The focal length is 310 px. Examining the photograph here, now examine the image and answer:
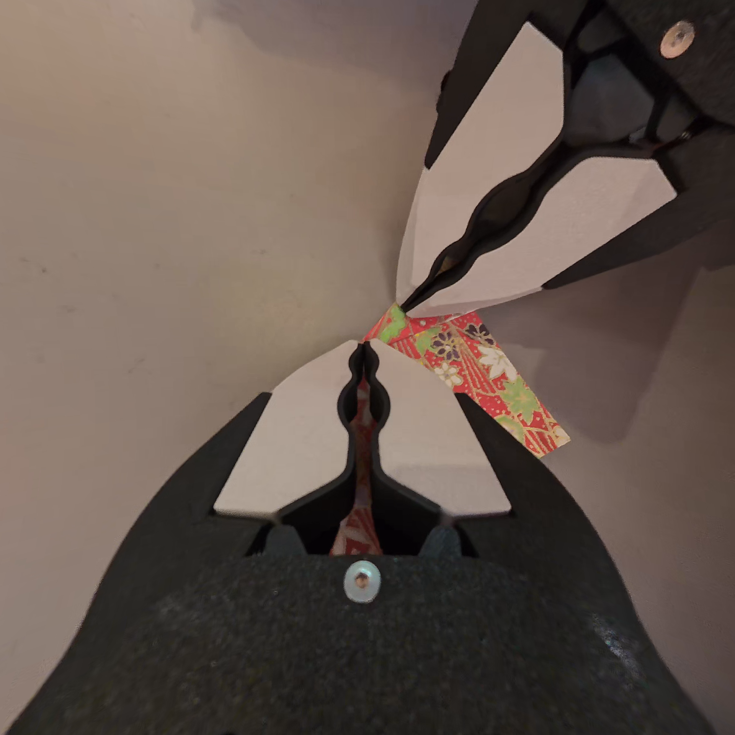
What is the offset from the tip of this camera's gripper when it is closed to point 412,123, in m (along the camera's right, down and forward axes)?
(0.025, -0.120, 0.020)

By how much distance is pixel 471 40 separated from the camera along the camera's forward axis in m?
0.09

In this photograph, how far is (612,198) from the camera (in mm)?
91

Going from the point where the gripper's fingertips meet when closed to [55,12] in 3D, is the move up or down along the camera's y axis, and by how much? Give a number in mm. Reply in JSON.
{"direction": "up", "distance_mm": 174}

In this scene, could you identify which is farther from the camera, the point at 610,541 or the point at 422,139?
the point at 422,139

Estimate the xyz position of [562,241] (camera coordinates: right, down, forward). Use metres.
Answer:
(0.064, -0.041, 0.102)

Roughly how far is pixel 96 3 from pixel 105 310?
0.550ft

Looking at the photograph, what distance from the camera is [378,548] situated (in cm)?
13.5

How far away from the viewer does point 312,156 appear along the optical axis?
0.518 feet

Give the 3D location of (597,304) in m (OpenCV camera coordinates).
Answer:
(0.116, -0.032, 0.156)

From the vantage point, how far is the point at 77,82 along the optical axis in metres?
0.16

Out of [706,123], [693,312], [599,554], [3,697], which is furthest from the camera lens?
[693,312]

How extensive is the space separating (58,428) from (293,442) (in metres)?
0.13

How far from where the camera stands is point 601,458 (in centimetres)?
14.6

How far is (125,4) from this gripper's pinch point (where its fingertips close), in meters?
0.22

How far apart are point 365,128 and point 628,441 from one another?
0.671ft

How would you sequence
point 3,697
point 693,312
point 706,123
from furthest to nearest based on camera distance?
point 693,312
point 3,697
point 706,123

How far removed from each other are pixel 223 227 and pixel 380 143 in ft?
0.30

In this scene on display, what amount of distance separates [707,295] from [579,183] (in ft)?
0.43

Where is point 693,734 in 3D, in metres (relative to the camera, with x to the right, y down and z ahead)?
(0.041, 0.046, 0.038)

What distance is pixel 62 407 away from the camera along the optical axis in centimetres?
13.5

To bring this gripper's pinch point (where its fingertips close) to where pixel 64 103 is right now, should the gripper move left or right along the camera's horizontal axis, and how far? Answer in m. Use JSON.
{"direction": "left", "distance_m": 0.150}

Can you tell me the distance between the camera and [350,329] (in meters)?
0.15

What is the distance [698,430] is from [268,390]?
0.681 ft

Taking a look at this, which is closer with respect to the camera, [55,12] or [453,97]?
[453,97]

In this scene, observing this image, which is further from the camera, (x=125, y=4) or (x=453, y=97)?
(x=125, y=4)

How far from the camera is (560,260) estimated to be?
10.5 centimetres
